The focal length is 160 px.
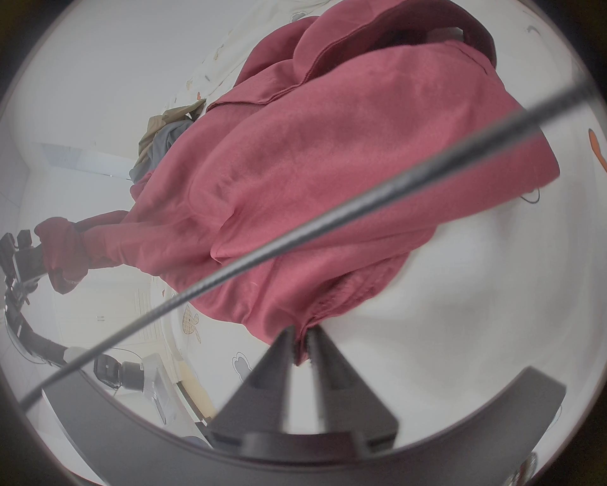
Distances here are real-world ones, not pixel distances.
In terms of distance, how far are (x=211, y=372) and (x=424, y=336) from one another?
1.013ft

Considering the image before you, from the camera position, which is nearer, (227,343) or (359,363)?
(359,363)

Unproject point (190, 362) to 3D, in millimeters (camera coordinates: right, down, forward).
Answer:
(-257, 272, 276)

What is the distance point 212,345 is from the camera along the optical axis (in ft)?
0.661

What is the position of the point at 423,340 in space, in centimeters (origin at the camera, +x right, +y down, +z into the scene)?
(6.2, 5.0, 6.4)

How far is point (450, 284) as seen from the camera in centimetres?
6.1

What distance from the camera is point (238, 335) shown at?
0.518 feet

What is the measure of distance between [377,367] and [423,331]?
1.37 inches

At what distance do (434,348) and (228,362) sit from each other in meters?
0.225

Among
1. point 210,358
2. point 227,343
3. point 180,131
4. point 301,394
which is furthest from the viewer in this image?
point 180,131

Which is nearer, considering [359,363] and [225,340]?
[359,363]

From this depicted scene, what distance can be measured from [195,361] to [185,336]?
0.059 metres

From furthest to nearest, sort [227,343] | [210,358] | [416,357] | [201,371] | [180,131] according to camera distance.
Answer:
[180,131], [201,371], [210,358], [227,343], [416,357]

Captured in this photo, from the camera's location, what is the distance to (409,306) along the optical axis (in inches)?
2.82

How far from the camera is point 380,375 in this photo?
0.074m

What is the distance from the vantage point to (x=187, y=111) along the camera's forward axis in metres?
0.397

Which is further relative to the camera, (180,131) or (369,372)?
(180,131)

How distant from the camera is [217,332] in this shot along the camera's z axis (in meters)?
0.191

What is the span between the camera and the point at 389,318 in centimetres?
7.7

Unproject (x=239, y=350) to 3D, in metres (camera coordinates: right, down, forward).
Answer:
(-0.071, 0.120, 0.157)

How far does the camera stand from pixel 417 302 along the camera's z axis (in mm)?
70

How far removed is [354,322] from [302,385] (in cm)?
7.3
